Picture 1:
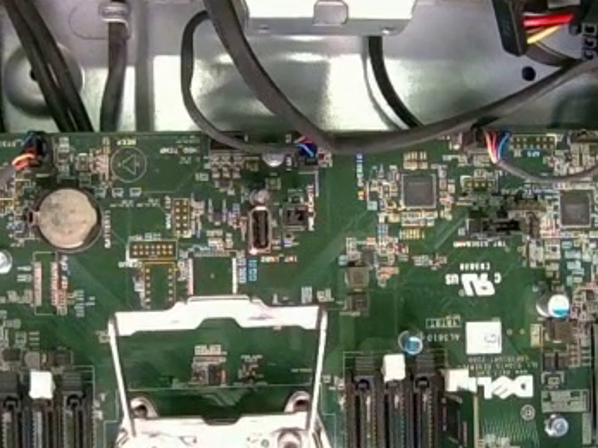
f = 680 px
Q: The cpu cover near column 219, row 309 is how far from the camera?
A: Roughly 23.0 cm.
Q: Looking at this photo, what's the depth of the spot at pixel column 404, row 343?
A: Approximately 23.9 cm.
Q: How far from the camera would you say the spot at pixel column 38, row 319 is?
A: It's roughly 22.9 cm from the lens.
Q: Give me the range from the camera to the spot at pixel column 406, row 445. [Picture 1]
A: I'd estimate 23.6 cm.
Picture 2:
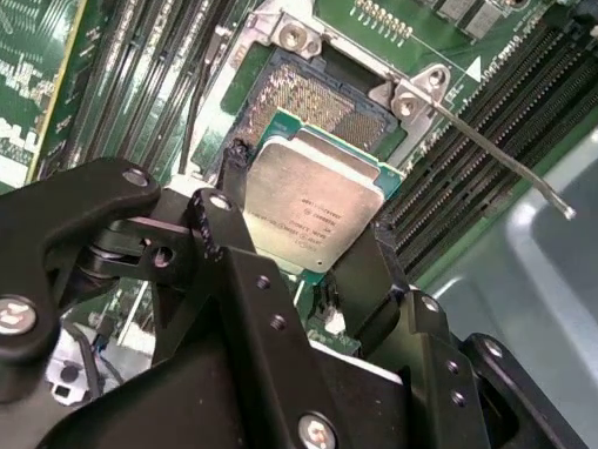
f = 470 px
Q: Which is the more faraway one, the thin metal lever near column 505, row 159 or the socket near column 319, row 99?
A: The socket, by depth.
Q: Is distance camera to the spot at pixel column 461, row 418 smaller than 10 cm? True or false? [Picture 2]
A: true
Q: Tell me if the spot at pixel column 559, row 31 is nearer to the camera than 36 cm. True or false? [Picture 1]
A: true
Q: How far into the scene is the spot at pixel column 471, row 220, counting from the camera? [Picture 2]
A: 19.7 cm, roughly.
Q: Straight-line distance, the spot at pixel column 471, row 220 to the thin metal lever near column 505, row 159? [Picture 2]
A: My estimate is 7.3 cm.
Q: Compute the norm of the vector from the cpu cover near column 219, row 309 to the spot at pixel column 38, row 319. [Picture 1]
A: About 6.2 cm.
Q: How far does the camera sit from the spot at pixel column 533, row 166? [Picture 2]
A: About 18.5 cm.
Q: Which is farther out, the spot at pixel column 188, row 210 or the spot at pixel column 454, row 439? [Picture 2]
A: The more distant is the spot at pixel column 188, row 210.
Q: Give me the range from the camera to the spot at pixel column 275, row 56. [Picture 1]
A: 25.9 cm or so.
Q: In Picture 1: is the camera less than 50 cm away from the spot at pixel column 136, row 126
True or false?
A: true
